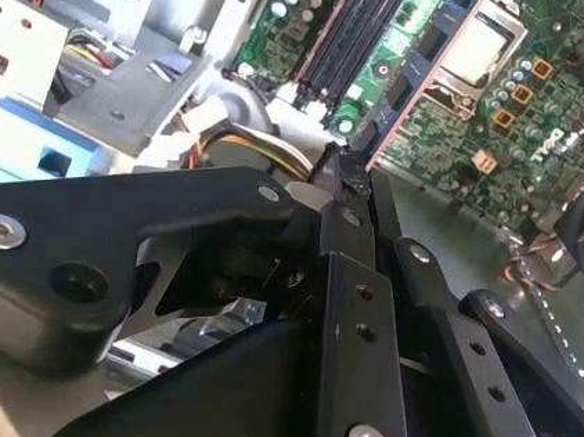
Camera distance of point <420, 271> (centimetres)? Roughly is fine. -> about 12 cm
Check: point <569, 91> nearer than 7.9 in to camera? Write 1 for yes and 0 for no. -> 0
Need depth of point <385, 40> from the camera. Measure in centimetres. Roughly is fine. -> about 32 cm
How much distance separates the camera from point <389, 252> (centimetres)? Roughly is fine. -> about 12 cm
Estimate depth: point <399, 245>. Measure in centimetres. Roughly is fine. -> about 12 cm
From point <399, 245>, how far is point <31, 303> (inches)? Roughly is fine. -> about 3 in
